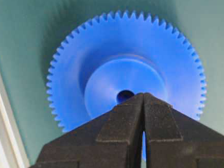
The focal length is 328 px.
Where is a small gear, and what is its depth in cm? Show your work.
Location: (125, 62)
Opposite edges: (47, 75), (200, 61)
Size in pixels = sqrt((200 - 47)^2 + (75 - 61)^2) = 154 px
Real size: about 9.9 cm
Depth = focal length * real size / size in pixels = 328 * 9.9 / 154 = 21.1 cm
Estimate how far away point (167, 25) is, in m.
0.209
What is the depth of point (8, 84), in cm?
22.8
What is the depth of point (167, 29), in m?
0.205
